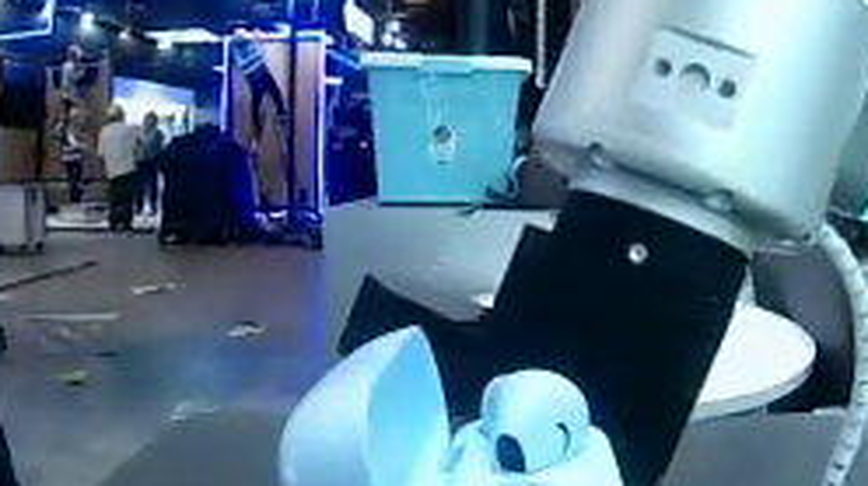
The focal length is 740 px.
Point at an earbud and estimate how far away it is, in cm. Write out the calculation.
Location: (537, 421)
Endpoints: (481, 421), (589, 421)
Span in pixels = 589 - 481 = 108 px
True span ≈ 1.5 cm
Distance from the camera = focal length * true span / span in pixels = 740 * 1.5 / 108 = 10.3 cm
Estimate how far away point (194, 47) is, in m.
5.957
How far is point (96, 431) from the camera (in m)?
2.180
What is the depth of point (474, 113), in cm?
155.9
